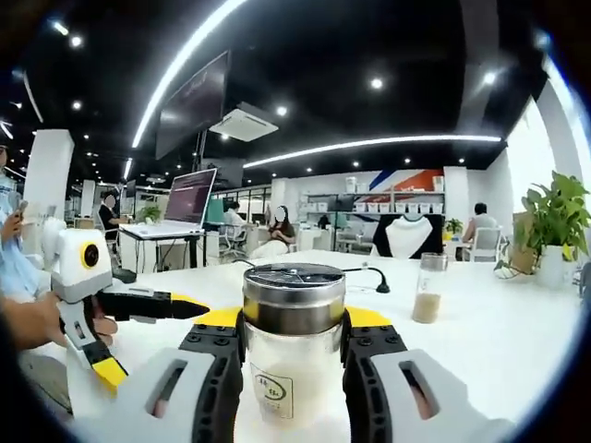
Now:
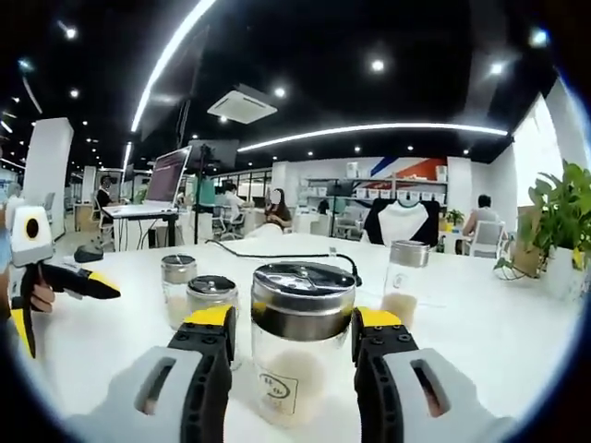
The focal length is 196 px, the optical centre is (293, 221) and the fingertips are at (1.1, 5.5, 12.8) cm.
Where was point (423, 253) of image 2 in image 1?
[447, 262]
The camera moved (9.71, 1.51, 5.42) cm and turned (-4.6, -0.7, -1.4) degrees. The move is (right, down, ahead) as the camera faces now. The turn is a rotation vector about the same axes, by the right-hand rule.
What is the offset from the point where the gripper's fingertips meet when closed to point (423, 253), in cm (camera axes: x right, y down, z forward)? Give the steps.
Match in image 1: (447, 262)
Lens distortion: too large to triangulate
Estimated depth ≈ 19.2 cm
Right of the camera ≈ 15.3 cm
Down from the camera ≈ 3.8 cm
From the fingertips = (right, down, depth) − fingertips = (15.3, 3.8, 19.2) − (1.1, 5.5, 12.8) = (14.2, -1.7, 6.4) cm
Between the fingers? no
